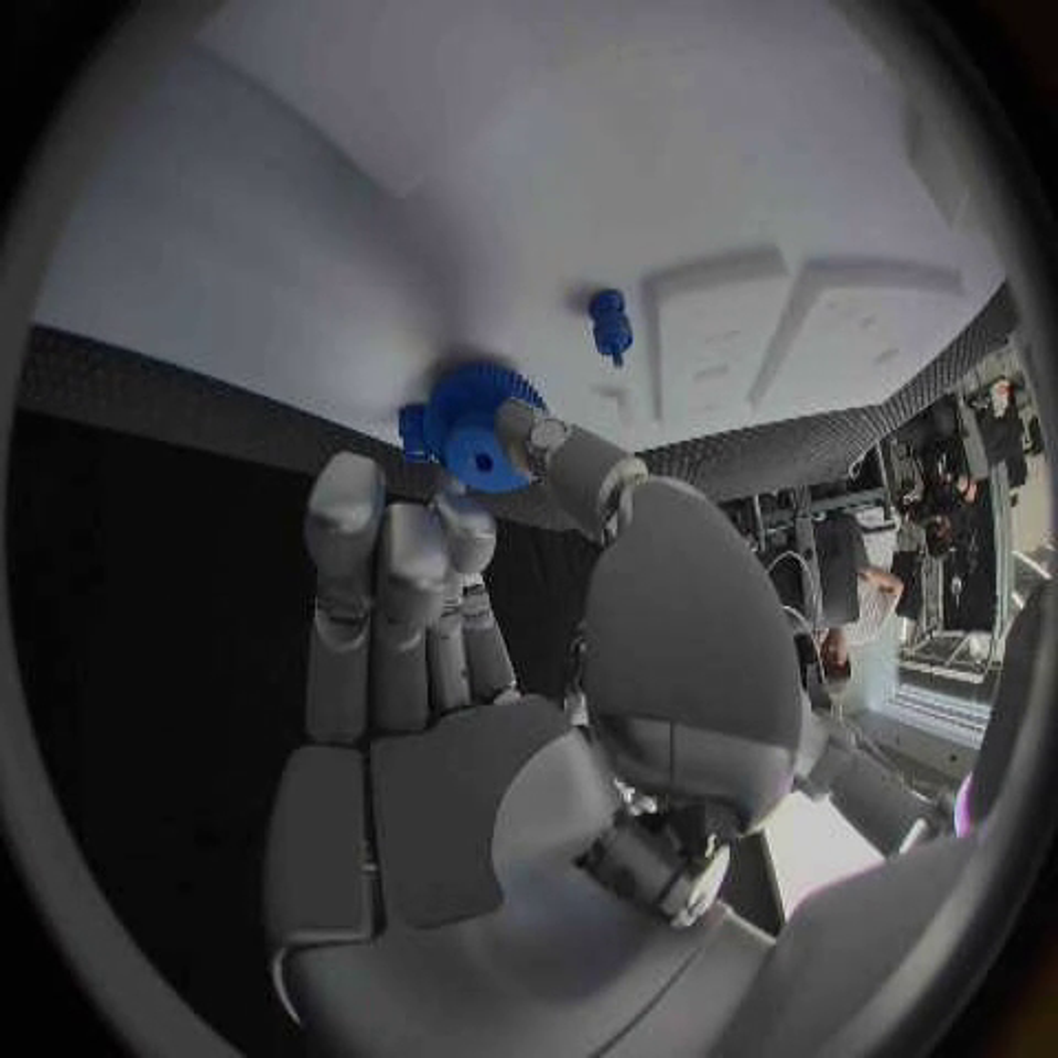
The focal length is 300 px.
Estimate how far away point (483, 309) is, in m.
0.095
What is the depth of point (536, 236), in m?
0.070
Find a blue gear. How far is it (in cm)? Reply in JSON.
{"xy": [474, 426], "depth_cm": 11.7}
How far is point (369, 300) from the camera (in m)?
0.081
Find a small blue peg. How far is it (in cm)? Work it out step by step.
Position in the image: (611, 329)
Edge pixels: (602, 290), (620, 367)
Size in the image = sqrt((620 - 602)^2 + (367 - 290)^2) = 79 px
True size: about 2.4 cm
Distance = focal length * true size / size in the image = 300 * 2.4 / 79 = 9.1 cm
